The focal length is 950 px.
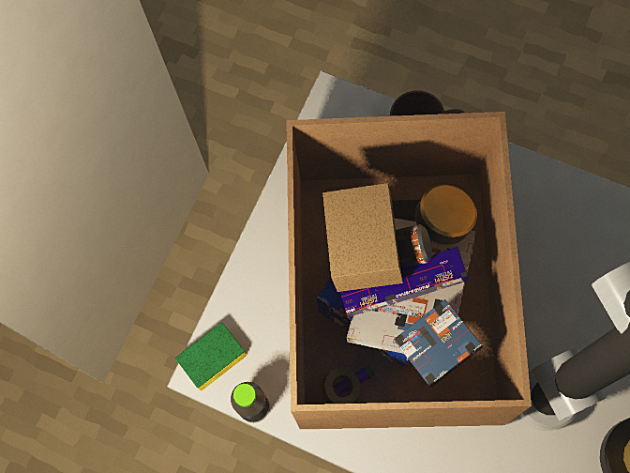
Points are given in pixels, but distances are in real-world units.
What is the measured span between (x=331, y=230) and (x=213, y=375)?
0.994 ft

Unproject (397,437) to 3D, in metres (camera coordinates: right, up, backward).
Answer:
(0.122, -0.295, -1.398)

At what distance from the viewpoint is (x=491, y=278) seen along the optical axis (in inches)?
55.99

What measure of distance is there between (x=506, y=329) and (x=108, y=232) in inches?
37.49

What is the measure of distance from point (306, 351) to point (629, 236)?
529mm

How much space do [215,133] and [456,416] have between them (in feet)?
4.586

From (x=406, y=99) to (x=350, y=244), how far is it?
34.1cm

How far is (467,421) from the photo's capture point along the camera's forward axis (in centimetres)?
134.6

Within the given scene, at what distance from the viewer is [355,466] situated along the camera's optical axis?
138.8 cm

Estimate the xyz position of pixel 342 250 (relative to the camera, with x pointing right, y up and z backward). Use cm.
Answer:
(3.7, -1.8, -125.9)

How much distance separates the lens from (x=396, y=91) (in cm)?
251.3

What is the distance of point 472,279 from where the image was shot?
4.797 feet

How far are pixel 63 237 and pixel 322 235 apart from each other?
0.539m

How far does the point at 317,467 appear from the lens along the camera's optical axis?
87.90 inches

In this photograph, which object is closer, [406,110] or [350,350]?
[350,350]

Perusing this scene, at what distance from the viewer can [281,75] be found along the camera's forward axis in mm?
2540

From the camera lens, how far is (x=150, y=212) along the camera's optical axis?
2147 millimetres

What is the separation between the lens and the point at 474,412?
1.241m

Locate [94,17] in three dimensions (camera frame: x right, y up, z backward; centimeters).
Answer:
(-35.6, 35.3, -152.1)
